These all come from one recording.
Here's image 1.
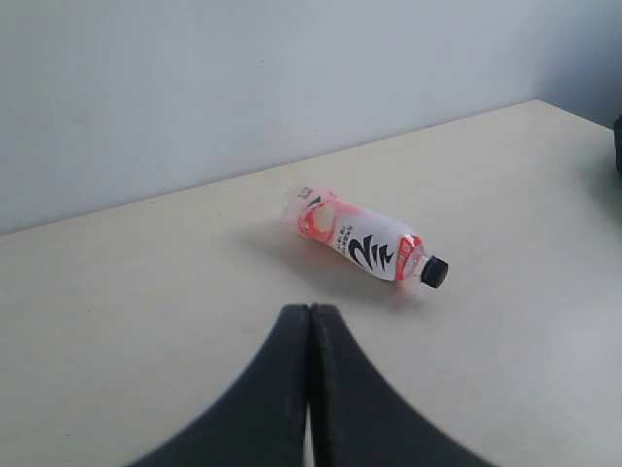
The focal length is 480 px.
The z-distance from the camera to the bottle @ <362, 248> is 514 mm.
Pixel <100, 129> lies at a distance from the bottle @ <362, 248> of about 344 mm.
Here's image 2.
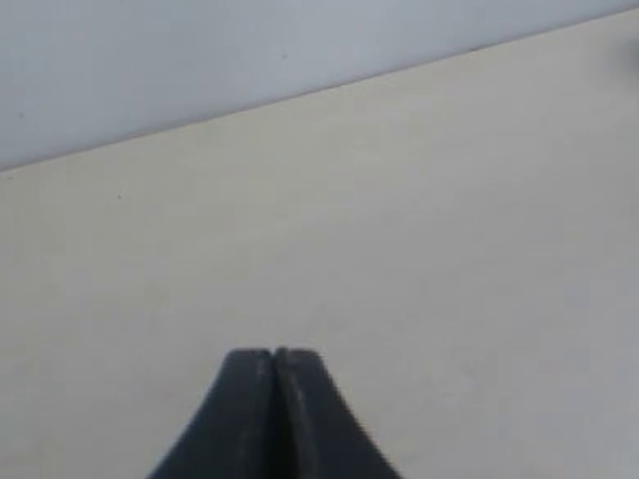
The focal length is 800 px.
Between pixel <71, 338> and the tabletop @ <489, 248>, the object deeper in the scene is the tabletop @ <489, 248>.
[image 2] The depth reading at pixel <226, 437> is 90 mm.
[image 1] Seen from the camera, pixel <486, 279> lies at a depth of 545 mm.
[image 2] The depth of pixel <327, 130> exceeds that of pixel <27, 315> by 206 mm.
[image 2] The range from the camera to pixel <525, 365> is 515 mm.
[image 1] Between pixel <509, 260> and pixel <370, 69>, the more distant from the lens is pixel <370, 69>.
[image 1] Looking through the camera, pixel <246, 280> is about 530 mm away.
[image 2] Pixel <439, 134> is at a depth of 729 mm.
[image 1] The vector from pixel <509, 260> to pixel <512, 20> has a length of 477 mm.
